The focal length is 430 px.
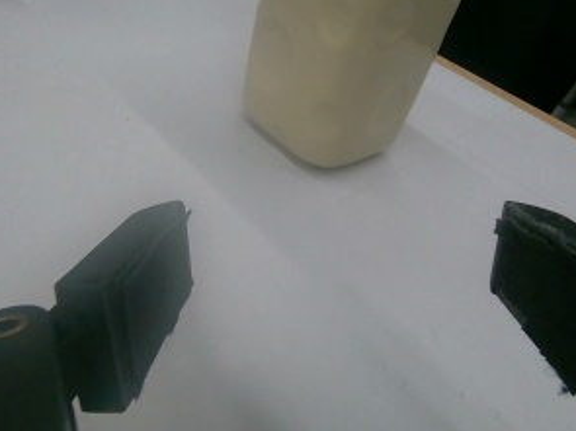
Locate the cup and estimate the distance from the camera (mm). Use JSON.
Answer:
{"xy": [346, 69], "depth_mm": 194}

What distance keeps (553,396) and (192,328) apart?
0.143m

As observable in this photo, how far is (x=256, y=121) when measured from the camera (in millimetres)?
250

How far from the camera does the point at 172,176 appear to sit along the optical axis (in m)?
0.210

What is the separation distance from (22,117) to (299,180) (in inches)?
5.63

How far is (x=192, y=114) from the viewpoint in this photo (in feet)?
0.842

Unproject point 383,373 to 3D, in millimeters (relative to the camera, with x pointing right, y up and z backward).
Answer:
(35, -58, -155)

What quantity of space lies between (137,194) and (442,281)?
0.147 meters

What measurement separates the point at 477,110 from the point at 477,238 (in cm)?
19.4

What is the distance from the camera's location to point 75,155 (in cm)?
20.5

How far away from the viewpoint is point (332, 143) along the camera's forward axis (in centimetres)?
22.2

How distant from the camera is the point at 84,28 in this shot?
0.309 metres

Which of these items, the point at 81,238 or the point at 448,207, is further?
the point at 448,207

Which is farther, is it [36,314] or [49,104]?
[49,104]

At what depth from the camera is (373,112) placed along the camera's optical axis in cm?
22.0

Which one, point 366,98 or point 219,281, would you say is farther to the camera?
point 366,98

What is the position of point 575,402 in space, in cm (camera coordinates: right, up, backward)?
(11.4, -7.5, -16.3)

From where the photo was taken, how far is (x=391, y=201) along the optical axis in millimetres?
237
